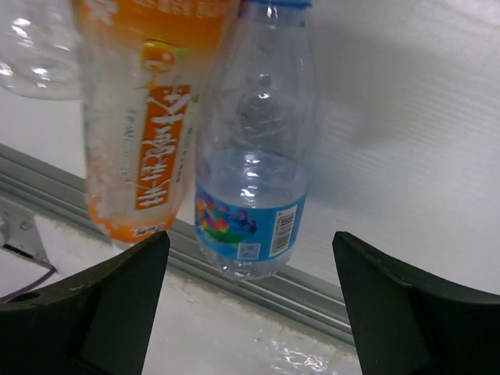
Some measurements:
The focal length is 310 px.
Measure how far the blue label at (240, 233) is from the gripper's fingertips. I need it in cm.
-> 0.8 cm
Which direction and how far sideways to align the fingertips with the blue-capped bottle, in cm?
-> right: 0.6 cm
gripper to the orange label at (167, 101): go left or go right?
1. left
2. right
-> 1
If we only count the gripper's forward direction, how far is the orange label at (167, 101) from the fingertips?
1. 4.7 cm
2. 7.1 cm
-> 1
